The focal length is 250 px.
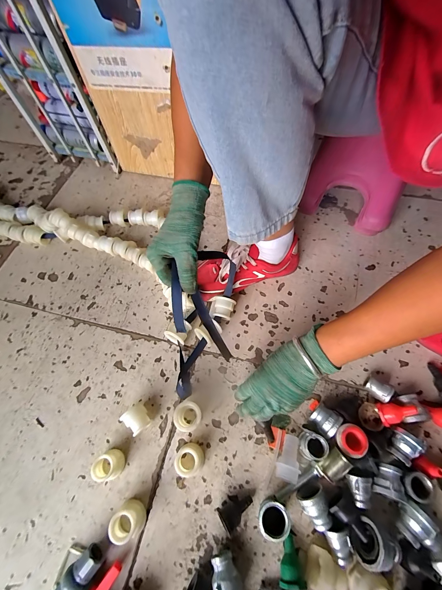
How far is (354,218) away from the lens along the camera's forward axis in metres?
0.610

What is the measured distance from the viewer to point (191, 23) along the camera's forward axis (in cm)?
17.1

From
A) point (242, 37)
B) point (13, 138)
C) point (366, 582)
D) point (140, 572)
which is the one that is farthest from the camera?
point (13, 138)

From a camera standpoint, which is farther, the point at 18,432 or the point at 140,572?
the point at 18,432

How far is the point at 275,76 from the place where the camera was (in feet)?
0.626

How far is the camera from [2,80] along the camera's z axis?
55.6cm

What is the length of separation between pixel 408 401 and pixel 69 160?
0.999 meters

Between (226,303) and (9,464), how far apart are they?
44.9cm

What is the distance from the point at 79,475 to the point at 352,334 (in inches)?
18.15

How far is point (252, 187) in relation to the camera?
0.281 m

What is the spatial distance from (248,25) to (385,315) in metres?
0.279

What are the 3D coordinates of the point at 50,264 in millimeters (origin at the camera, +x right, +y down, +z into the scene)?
(-398, -72, 581)

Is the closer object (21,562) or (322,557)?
(322,557)

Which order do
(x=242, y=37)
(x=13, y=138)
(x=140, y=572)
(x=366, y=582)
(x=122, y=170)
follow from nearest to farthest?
(x=242, y=37)
(x=366, y=582)
(x=140, y=572)
(x=122, y=170)
(x=13, y=138)

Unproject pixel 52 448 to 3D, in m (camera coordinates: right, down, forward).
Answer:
(-0.280, 0.255, 0.415)

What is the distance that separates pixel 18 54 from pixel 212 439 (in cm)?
85.2

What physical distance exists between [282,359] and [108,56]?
0.635 meters

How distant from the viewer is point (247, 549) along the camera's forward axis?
0.344m

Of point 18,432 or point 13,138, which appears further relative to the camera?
point 13,138

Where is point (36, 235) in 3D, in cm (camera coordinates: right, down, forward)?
(-43.1, -13.8, 58.0)

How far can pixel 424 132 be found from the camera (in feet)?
1.027

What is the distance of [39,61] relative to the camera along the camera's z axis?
0.511 meters

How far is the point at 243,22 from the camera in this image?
164 millimetres
